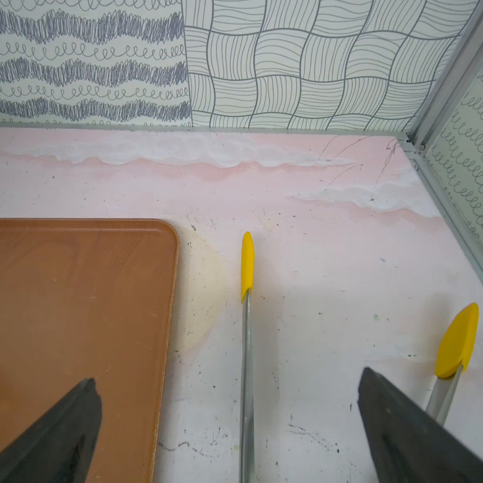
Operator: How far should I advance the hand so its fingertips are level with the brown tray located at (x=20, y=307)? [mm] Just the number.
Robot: 135
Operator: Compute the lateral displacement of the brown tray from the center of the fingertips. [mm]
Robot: left 197
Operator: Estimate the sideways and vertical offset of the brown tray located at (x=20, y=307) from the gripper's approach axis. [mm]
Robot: left 197, down 82
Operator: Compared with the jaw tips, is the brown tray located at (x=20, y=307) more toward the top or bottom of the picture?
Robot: top
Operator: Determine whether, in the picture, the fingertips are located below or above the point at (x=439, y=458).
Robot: above
